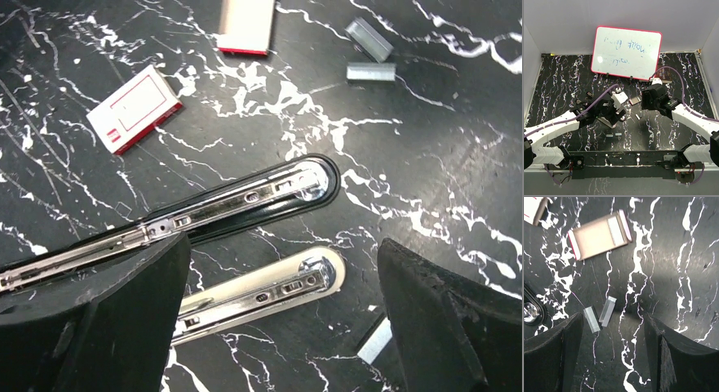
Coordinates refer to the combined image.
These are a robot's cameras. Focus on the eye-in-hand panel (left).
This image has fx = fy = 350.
Prompt: Along the gripper's pointing direction, how far is the fingertip plane from the red label seen at 113,134? Measure in cm.
Response: 13.7 cm

Prompt: Could you tell me how far to the left or right the black stapler seen at 216,208 is from the fingers? Measure in cm.
Response: left by 4.7 cm

Prompt: How far does the red label seen at 113,134 sit to either side of the jaws? Measure in cm.
Response: left by 13.6 cm

